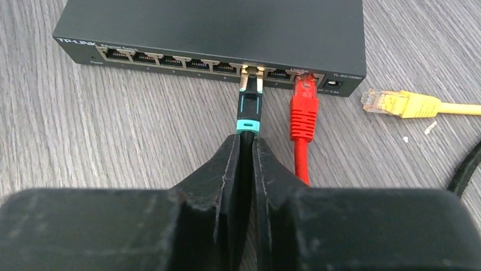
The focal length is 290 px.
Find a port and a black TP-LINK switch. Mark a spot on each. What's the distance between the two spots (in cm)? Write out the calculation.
Port: at (195, 64), depth ≈ 15.9 cm
Black TP-LINK switch: at (189, 11), depth ≈ 15.5 cm
Offset in the image plane ≈ 2.8 cm
Depth offset = 15.9 − 15.5 = 0.4 cm
Total distance = √(offset in the image plane² + depth offset²) = √(2.8² + 0.4²) = 2.8 cm
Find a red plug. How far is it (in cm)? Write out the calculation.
Position in the image: (303, 105)
Edge pixels: (290, 128), (314, 129)
Apparent span = √((314 − 290)² + (129 − 128)²) = 24 px
Real span ≈ 1.2 cm
Distance = focal length × real span / apparent span = 290 × 1.2 / 24 = 14.5 cm
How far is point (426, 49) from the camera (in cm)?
18.6
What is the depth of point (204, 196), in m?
0.076
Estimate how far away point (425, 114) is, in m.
0.161
